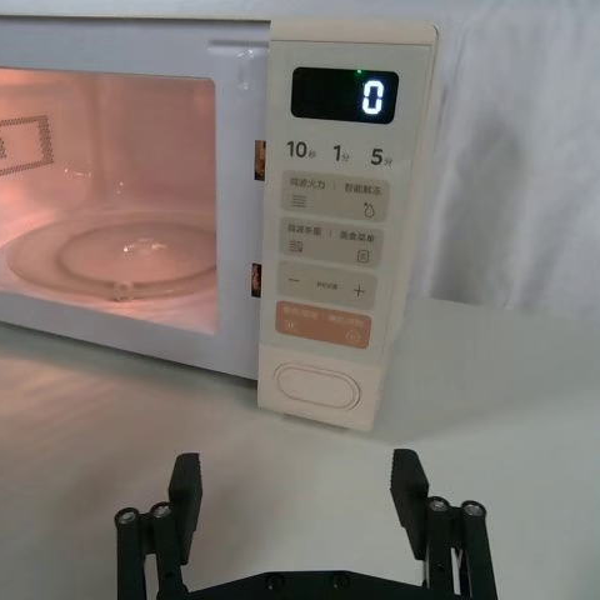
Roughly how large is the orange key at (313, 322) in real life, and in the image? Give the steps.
Real span ≈ 5.8 cm
Edges: (277, 317), (370, 332)
Span in pixels = √((370 − 277)² + (332 − 317)²) = 94 px
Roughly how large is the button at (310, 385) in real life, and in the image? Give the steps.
Real span ≈ 5.7 cm
Edges: (274, 378), (360, 395)
Span in pixels = √((360 − 274)² + (395 − 378)²) = 88 px
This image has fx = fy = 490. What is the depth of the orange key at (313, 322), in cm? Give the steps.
Distance = focal length × real span ÷ span in pixels = 490 × 5.8 ÷ 94 = 30.2 cm
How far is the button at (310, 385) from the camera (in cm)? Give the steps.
Distance = focal length × real span ÷ span in pixels = 490 × 5.7 ÷ 88 = 31.7 cm
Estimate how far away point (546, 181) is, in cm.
53.9
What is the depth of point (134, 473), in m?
0.306
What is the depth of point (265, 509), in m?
0.287
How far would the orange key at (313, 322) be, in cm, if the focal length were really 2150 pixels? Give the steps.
Distance = focal length × real span ÷ span in pixels = 2150 × 5.8 ÷ 94 = 132.7 cm
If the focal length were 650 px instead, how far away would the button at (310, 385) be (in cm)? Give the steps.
Distance = focal length × real span ÷ span in pixels = 650 × 5.7 ÷ 88 = 42.1 cm
